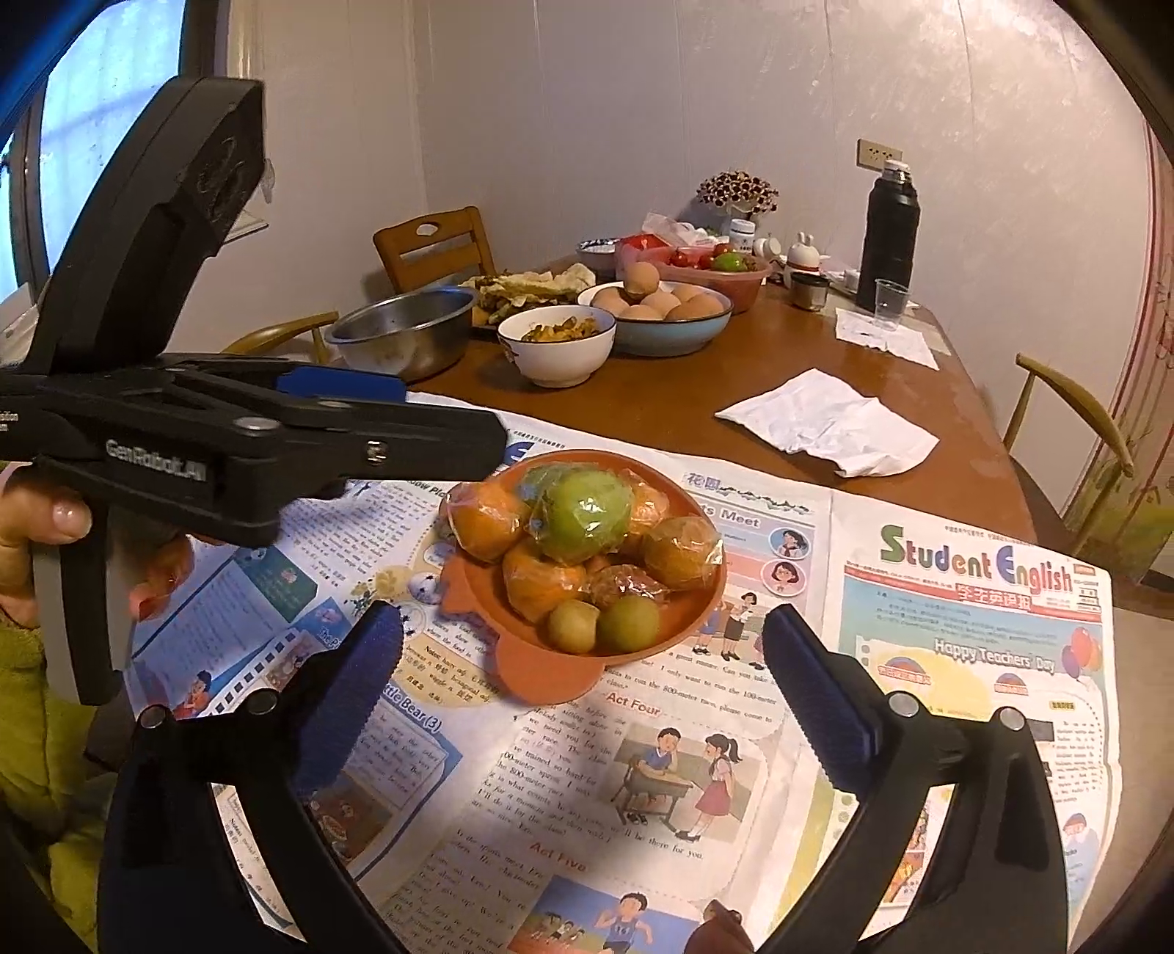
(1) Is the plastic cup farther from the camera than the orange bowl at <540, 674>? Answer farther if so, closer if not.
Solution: Farther.
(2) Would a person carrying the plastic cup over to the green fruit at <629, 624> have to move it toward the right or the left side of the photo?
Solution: Left.
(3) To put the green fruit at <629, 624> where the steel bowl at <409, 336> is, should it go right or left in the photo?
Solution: Left.
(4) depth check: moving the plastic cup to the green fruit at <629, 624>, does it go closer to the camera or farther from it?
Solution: Closer.
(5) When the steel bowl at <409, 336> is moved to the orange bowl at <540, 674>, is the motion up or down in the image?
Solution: Down.
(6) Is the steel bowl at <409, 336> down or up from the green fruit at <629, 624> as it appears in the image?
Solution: Up.
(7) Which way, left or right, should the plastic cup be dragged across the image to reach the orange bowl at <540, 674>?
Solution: Left.
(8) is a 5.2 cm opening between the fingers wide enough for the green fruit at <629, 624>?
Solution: Yep.
